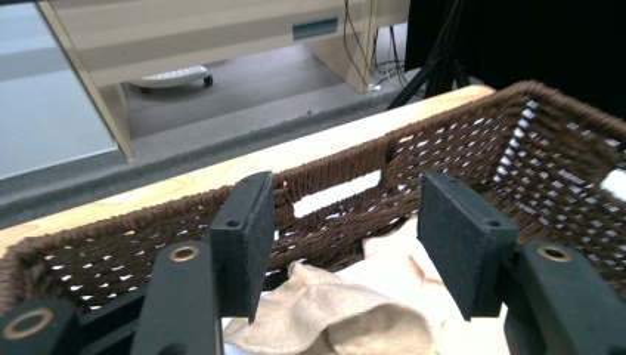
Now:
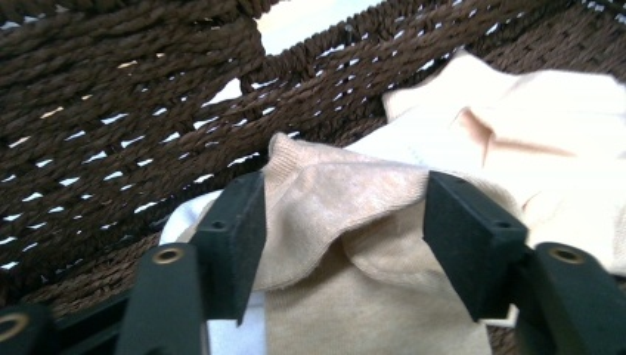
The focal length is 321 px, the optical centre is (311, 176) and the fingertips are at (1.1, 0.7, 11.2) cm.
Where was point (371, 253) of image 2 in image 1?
[344, 343]
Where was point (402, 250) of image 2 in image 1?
[362, 343]
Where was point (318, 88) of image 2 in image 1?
[322, 236]
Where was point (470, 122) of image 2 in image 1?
[412, 264]
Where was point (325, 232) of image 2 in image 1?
[319, 324]
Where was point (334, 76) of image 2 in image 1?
[332, 230]
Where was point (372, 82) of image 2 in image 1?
[356, 232]
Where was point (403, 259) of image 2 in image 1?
[363, 349]
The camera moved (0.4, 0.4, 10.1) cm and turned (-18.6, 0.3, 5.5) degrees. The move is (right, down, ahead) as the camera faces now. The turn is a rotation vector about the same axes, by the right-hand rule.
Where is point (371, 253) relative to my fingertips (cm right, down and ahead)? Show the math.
In image 1: (344, 343)
Lens distortion: small
Corrected for the turn = (344, 343) rotated by (18.6, -0.3, -5.5) degrees = (349, 223)
Parallax in y = 223 - 253 = -30 px
Pixels from centre = 223 - 176 = 47 px
Depth = (focal length · move down - pixels from centre · move ahead) / parallax = (321 · 0.4 - 47 · 10.1) / (-30) = (128.4 - 474.7) / (-30) = -346.3 / (-30) = 11.5 cm
Right of the camera = (x - centre x) · depth / focal length = (371 - 311) · 11.5 / 321 = 2.1 cm
Down from the camera = (y - centre y) · depth / focal length = (253 - 176) · 11.5 / 321 = 2.8 cm
From the fingertips = (right, down, depth) - fingertips = (2.1, 2.8, 11.5) - (1.1, 0.7, 11.2) = (1.0, 2.1, 0.3) cm
Between the fingers? no
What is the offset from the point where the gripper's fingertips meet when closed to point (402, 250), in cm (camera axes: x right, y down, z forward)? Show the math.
In image 1: (362, 343)
Lens distortion: small
Corrected for the turn = (362, 343) rotated by (18.6, -0.3, -5.5) degrees = (365, 221)
Parallax in x = 365 - 402 = -37 px
Pixels from centre = 365 - 311 = 54 px
Depth = (focal length · move right - pixels from centre · move ahead) / parallax = (321 · 0.4 - 54 · 10.1) / (-37) = (128.4 - 545.4) / (-37) = -417 / (-37) = 11.3 cm
Right of the camera = (x - centre x) · depth / focal length = (402 - 311) · 11.3 / 321 = 3.2 cm
Down from the camera = (y - centre y) · depth / focal length = (250 - 176) · 11.3 / 321 = 2.6 cm
From the fingertips = (right, down, depth) - fingertips = (3.2, 2.6, 11.3) - (1.1, 0.7, 11.2) = (2.1, 1.9, 0.1) cm
Between the fingers? no
